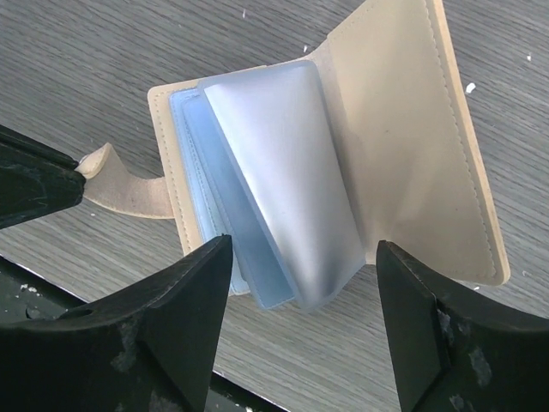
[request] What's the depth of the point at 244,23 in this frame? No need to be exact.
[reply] Around 18cm.
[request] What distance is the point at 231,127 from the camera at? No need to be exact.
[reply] It's 14cm away.
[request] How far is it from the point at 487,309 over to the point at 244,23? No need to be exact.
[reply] Looks like 17cm.
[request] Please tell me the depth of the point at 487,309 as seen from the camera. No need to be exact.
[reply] 8cm from the camera.
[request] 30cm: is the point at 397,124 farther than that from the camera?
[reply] Nope.
